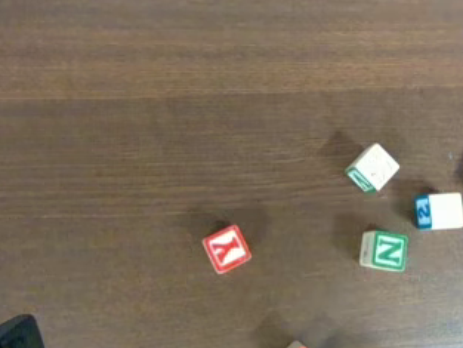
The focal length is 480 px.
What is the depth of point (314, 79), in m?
0.456
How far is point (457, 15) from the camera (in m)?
0.497
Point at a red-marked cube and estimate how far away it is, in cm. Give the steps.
Pixel: (227, 248)
Endpoints: (218, 231), (235, 267)
Size in pixels = sqrt((235 - 218)^2 + (267 - 231)^2) = 40 px
True size ≈ 3.2 cm
Depth = focal length * true size / size in pixels = 480 * 3.2 / 40 = 38.4 cm
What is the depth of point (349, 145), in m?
0.449
